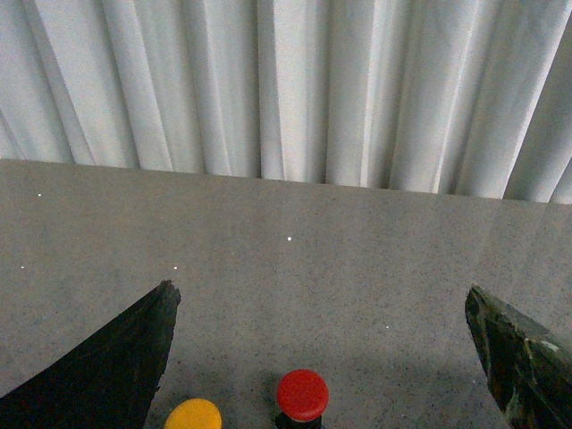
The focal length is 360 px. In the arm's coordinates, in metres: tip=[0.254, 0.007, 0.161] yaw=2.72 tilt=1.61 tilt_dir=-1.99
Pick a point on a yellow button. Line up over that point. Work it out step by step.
Yellow button: pixel (195, 413)
Spot straight below the gripper: below the picture
Error right in the picture ≈ -0.068 m
Error up in the picture ≈ 0.075 m
Picture right, in the arm's axes = (cos(yaw), sin(yaw)) = (cos(2.72), sin(2.72)) = (-0.912, 0.409)
Picture up, in the arm's axes = (-sin(yaw), cos(yaw)) = (-0.409, -0.912)
Move = error right * picture right + error up * picture up = -0.068 * (-0.912, 0.409) + 0.075 * (-0.409, -0.912) = (0.031, -0.096) m
New position = tip + move = (0.254, 0.007) + (0.031, -0.096) = (0.285, -0.089) m
Length of the move = sqrt(0.031^2 + (-0.096)^2) = 0.101 m
Lined up to begin with (within 0.02 m)? 0.101 >= 0.02, so no
